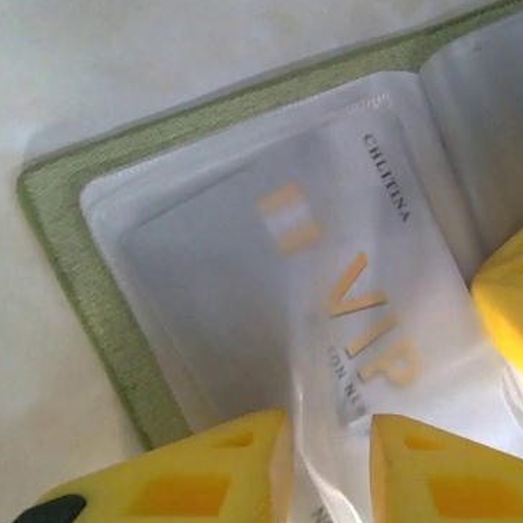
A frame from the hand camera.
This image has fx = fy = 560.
How much left-right adjustment before the fingers are lined up with the card holder seen at (75, 289)? left by 40 millimetres
How much left-right adjustment before the fingers are lined up with the white card seen at (349, 305)? right by 4 millimetres
If we only count the gripper's forward direction, how far is the card holder seen at (75, 289) from the fingertips? 6 millimetres
How far ahead along the tool axis is the white card seen at (349, 305) from the TCP? 19 millimetres
